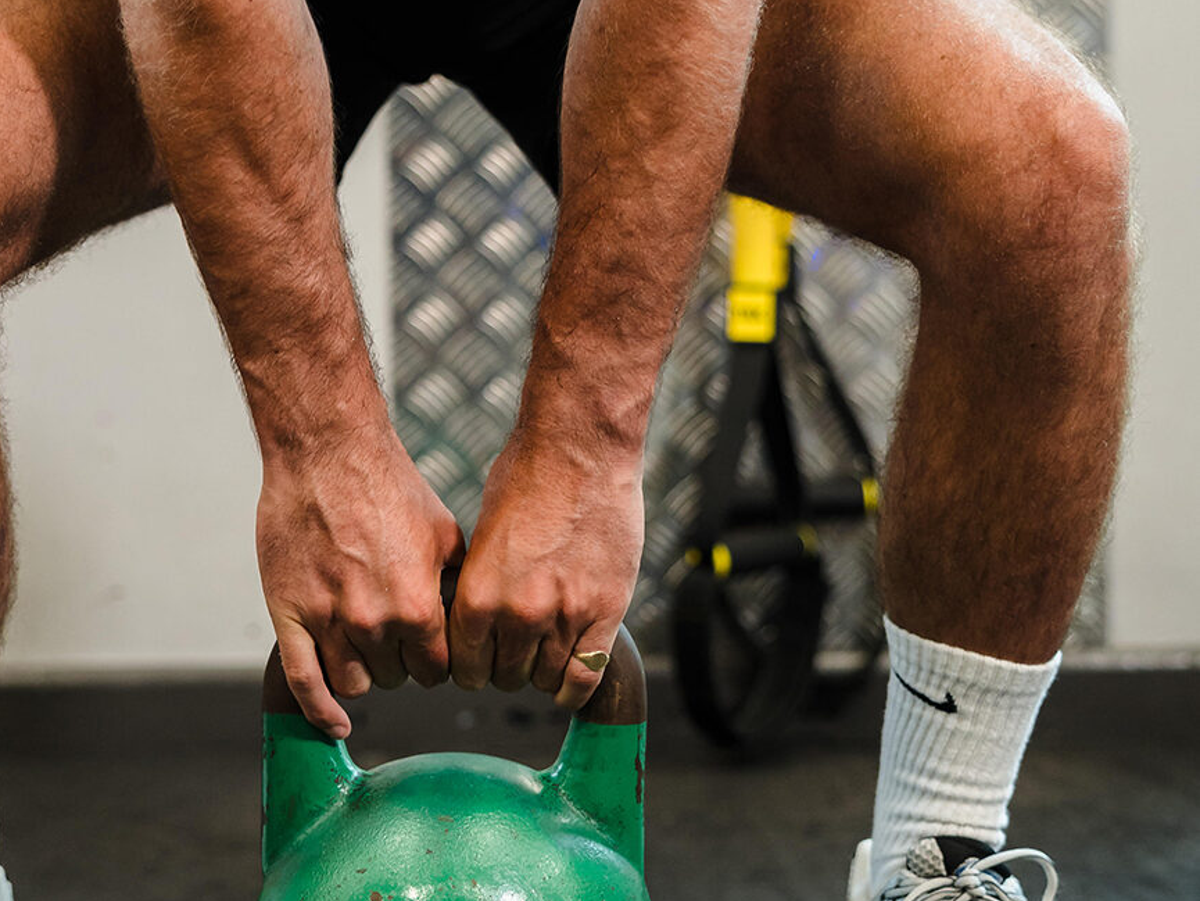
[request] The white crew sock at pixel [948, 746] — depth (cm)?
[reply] 132.4 cm
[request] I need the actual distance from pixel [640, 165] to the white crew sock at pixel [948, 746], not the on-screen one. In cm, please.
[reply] 37.4 cm
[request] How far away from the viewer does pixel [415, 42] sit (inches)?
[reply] 57.3 in
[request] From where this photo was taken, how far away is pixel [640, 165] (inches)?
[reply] 46.5 in
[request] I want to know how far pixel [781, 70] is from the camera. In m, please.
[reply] 1.343 m
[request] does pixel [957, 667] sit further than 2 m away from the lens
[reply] no
